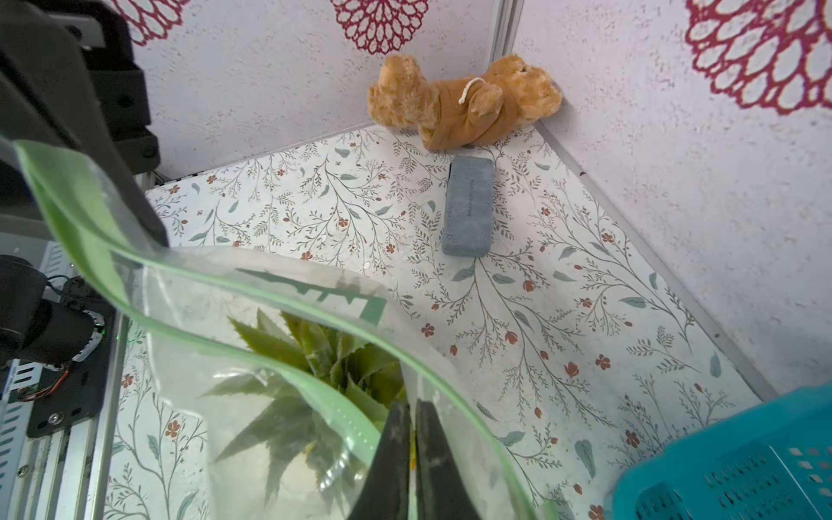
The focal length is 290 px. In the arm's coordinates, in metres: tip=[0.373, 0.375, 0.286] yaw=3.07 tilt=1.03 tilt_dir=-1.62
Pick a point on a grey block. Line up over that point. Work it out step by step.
Grey block: at (469, 199)
Going straight down, the gripper lands at: (414, 420)
Offset right in the image: about 0.074 m
Offset up in the image: about 0.292 m
Image right, in the arm's axes = (cos(yaw), sin(yaw)) = (cos(3.07), sin(3.07)) = (-0.997, 0.072)
Image up, in the arm's axes = (-sin(yaw), cos(yaw)) = (-0.072, -0.997)
Move = offset right * image right + offset up * image up = 0.074 * (-0.997, 0.072) + 0.292 * (-0.072, -0.997) = (-0.095, -0.286) m
Target = tip + move = (0.373, 0.375) + (-0.095, -0.286) = (0.278, 0.089) m
Length of the move = sqrt((-0.095)^2 + (-0.286)^2) = 0.301 m
Lined up to begin with (within 0.02 m)? 0.301 >= 0.02, so no
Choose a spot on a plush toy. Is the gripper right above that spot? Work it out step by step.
Plush toy: at (469, 111)
Going straight down, the gripper lands at: (414, 420)
Offset right in the image: about 0.077 m
Offset up in the image: about 0.408 m
Image right, in the arm's axes = (cos(yaw), sin(yaw)) = (cos(3.07), sin(3.07)) = (-0.997, 0.072)
Image up, in the arm's axes = (-sin(yaw), cos(yaw)) = (-0.072, -0.997)
Move = offset right * image right + offset up * image up = 0.077 * (-0.997, 0.072) + 0.408 * (-0.072, -0.997) = (-0.106, -0.401) m
Target = tip + move = (0.373, 0.375) + (-0.106, -0.401) = (0.267, -0.026) m
Length of the move = sqrt((-0.106)^2 + (-0.401)^2) = 0.415 m
Lined up (within 0.02 m)? 0.415 >= 0.02, so no
